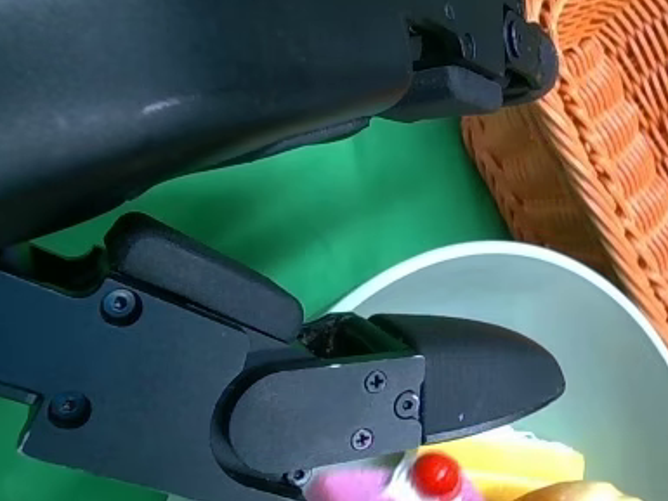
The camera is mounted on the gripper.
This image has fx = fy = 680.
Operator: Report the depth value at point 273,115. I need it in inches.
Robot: 3 in
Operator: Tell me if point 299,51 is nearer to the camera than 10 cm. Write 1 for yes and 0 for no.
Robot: 1
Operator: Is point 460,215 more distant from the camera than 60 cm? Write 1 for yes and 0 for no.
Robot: 0
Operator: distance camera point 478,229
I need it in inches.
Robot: 12 in
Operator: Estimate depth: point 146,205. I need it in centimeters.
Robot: 24 cm
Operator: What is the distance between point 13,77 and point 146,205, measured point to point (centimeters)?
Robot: 18 cm
